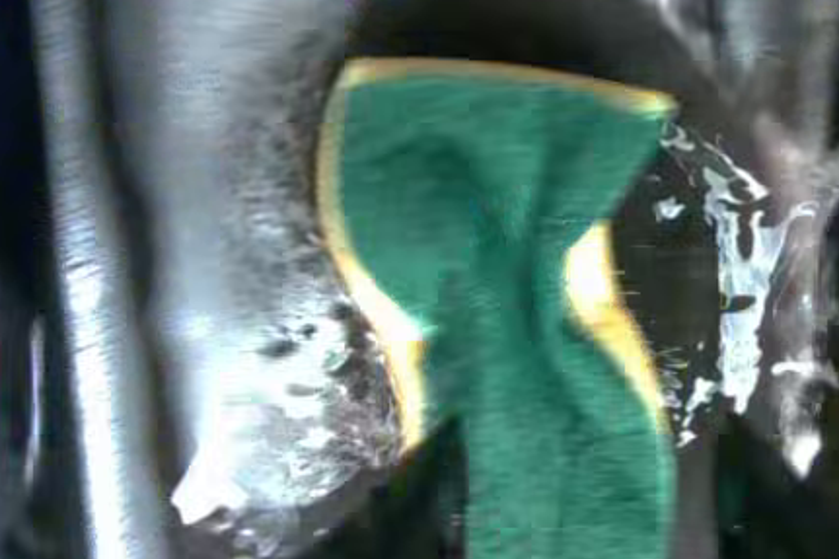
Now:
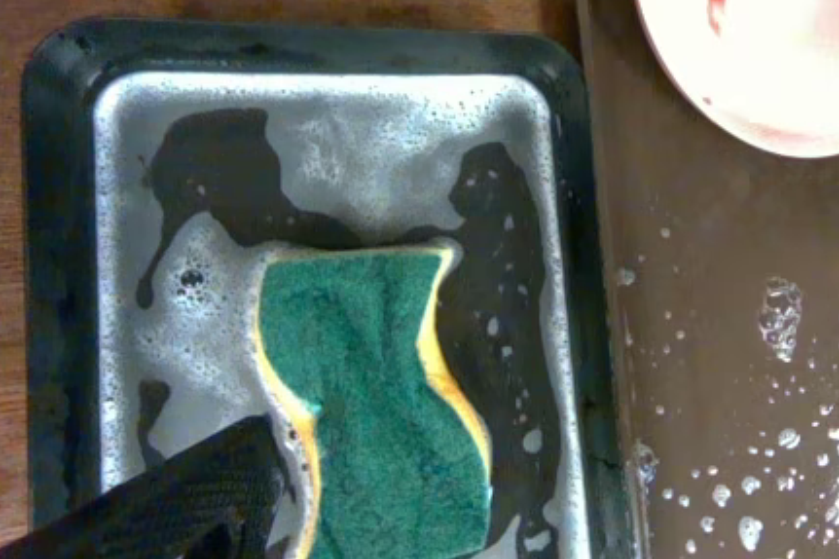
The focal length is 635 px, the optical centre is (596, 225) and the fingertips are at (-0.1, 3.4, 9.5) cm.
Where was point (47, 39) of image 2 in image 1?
out of view
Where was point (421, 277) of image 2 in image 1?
[612, 156]
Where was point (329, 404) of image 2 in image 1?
[448, 332]
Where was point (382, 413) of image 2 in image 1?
[520, 358]
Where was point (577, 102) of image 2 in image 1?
out of view
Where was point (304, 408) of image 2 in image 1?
[409, 326]
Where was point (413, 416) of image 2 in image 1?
[556, 363]
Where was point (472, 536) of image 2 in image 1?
[641, 544]
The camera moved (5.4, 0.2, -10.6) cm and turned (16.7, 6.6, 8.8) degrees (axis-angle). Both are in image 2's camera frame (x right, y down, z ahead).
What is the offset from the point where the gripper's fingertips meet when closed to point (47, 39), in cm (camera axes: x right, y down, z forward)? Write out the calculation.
In image 1: out of view, so can't triangulate
Depth ≈ 21.1 cm
Right of the camera ≈ -18.5 cm
Down from the camera ≈ -6.3 cm
Offset = (right, down, depth) − fingertips = (-18.5, -6.3, 21.1) − (-0.1, 3.4, 9.5) = (-18.4, -9.7, 11.6) cm
Between the fingers? no
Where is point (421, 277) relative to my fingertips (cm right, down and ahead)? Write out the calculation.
In image 1: (612, 156)
Lens distortion: small
With the camera's turn undone = (612, 156) rotated by (-16.7, -6.6, -8.8) degrees = (542, 346)
Disparity in x = 542 − 421 = 121 px
Pixels from centre = 542 − 596 = -54 px
Depth = (focal length × move right − pixels from centre × move ahead) ÷ disparity = (635 × 5.4 − (-54) × (-10.6)) ÷ 121 = (3429 − 572.4) ÷ 121 = 2856.6 ÷ 121 = 23.6 cm
Right of the camera = (x − centre x) × depth ÷ focal length = (421 − 596) × 23.6 ÷ 635 = -6.5 cm
Down from the camera = (y − centre y) × depth ÷ focal length = (277 − 225) × 23.6 ÷ 635 = 1.9 cm
Offset = (right, down, depth) − fingertips = (-6.5, 1.9, 23.6) − (-0.1, 3.4, 9.5) = (-6.4, -1.5, 14.1) cm
Between the fingers? no
